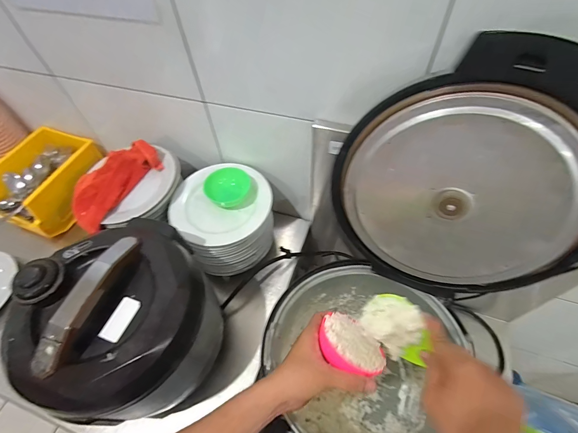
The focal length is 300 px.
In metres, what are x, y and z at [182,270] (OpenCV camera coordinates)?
(-0.171, 0.086, 0.482)

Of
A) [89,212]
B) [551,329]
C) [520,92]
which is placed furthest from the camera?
[551,329]

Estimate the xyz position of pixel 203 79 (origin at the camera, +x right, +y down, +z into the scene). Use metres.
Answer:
(-0.159, -0.256, 0.562)

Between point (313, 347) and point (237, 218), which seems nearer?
point (313, 347)

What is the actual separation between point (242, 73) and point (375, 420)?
2.606 feet

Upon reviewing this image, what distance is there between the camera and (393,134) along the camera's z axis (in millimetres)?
441

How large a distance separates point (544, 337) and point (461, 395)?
1.10 meters

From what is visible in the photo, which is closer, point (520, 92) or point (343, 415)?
point (520, 92)

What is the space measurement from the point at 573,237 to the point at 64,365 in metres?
0.72

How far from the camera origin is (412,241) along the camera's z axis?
1.693 ft

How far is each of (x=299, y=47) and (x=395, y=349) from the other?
54.0 centimetres

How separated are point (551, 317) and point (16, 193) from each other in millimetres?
1708

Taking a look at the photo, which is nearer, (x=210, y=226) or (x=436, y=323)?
(x=436, y=323)

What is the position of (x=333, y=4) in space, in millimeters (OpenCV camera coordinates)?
(79, -383, 544)

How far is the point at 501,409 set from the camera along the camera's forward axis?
282 mm

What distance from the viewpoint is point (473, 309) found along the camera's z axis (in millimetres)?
948

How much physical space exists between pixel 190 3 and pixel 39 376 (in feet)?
1.87

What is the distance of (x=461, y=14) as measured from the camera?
364 mm

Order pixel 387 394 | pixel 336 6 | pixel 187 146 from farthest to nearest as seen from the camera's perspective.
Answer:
pixel 187 146 > pixel 387 394 > pixel 336 6

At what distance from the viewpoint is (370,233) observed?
0.55 m

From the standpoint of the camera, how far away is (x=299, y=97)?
0.61 metres

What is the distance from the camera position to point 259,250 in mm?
704

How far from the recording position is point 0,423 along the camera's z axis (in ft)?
4.46
